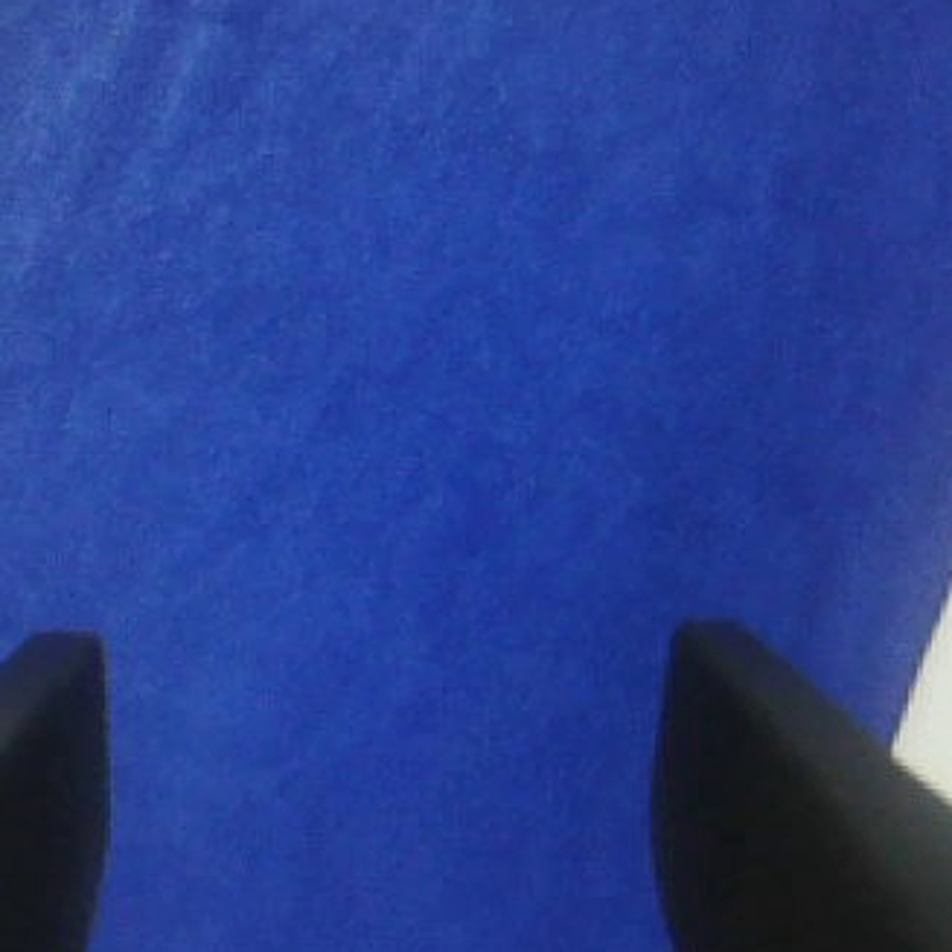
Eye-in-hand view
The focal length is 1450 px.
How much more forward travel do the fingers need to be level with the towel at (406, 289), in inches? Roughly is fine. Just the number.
8
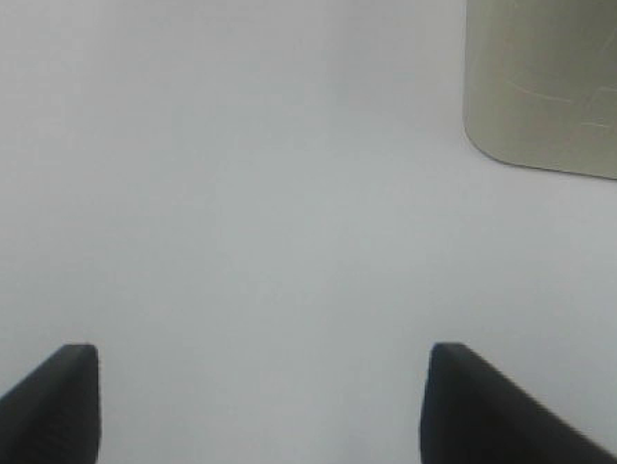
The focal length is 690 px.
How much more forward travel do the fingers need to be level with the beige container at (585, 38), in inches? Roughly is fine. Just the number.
9
